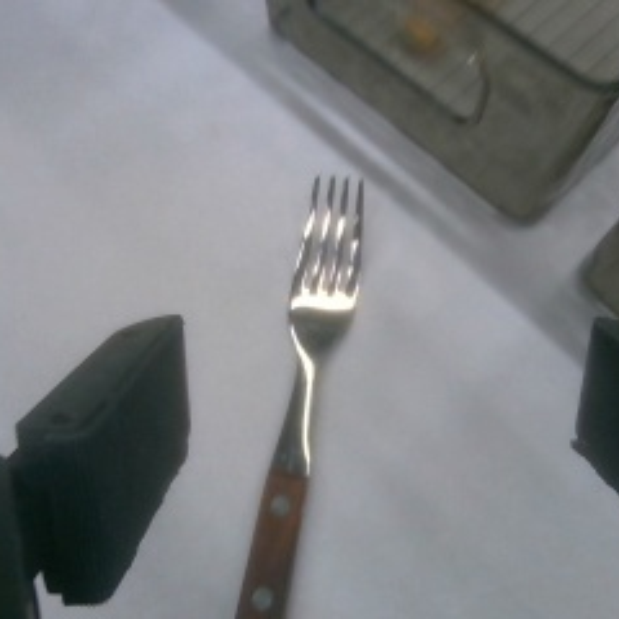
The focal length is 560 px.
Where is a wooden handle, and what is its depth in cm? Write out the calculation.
Pixel: (266, 586)
Opposite edges: (250, 542), (296, 551)
Size in pixels = √((296 − 250)² + (551 − 542)²) = 47 px
Real size ≈ 1.5 cm
Distance = focal length × real size ÷ size in pixels = 560 × 1.5 ÷ 47 = 17.9 cm
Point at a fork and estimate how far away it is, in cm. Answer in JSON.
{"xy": [331, 256], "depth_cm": 21.2}
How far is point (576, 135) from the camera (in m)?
0.160
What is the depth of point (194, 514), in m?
0.183
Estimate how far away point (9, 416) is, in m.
0.195
